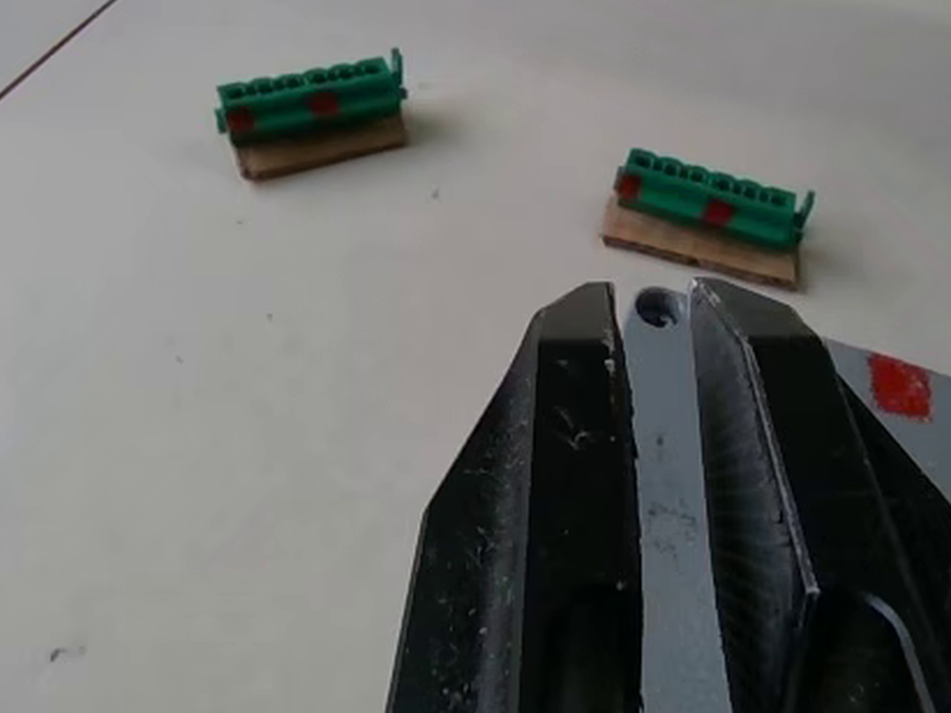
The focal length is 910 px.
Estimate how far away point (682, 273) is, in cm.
22.9
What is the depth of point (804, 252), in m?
0.238
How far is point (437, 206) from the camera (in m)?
0.235
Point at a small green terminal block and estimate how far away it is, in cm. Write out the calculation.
Position in the image: (668, 188)
Edge pixels: (617, 175), (804, 224)
Size in the image = sqrt((804 - 617)^2 + (224 - 175)^2) = 193 px
Actual size: about 4.9 cm
Depth = focal length * actual size / size in the image = 910 * 4.9 / 193 = 23.1 cm
